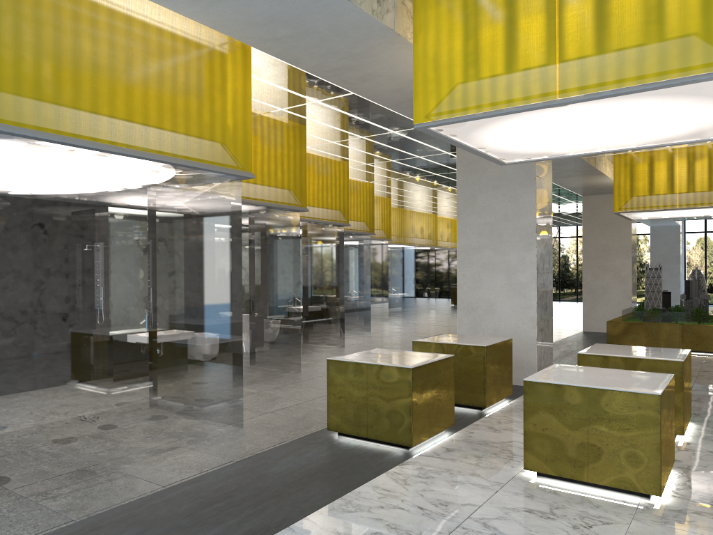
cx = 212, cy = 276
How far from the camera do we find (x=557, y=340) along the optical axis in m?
20.4

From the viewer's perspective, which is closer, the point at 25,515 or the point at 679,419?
the point at 25,515

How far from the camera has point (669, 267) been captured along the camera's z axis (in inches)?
1558

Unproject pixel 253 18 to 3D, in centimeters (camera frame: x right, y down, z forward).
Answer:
(49, -300, 692)

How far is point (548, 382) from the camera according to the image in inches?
265

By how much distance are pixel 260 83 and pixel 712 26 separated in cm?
687

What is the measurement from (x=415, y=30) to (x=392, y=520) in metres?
5.52

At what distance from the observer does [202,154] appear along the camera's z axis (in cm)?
833

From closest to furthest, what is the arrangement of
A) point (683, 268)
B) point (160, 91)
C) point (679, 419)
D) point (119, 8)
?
point (119, 8), point (160, 91), point (679, 419), point (683, 268)

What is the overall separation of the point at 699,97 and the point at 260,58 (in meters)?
5.81

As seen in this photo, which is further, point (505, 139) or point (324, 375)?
point (324, 375)

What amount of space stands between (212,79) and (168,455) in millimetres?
5245

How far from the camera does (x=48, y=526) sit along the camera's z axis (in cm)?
563

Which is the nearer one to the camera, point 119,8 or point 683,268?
point 119,8

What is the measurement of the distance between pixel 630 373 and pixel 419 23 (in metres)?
4.96

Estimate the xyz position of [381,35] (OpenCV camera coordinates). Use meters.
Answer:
(2.14, -3.01, 7.45)

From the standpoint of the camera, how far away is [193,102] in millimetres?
8198

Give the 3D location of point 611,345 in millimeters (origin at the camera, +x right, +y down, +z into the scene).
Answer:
(6653, 1154, 9901)

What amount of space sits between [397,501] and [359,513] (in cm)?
56

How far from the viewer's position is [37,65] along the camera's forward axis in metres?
6.39

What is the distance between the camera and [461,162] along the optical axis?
13257 millimetres

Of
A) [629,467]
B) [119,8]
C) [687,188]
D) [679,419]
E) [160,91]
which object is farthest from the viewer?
[687,188]

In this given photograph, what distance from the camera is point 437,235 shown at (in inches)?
1471
